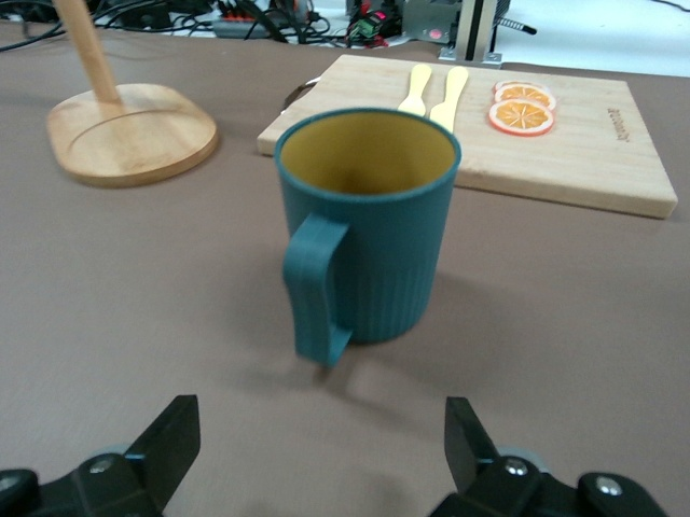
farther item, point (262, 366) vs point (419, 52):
point (419, 52)
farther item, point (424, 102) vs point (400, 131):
point (424, 102)
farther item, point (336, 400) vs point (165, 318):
point (165, 318)
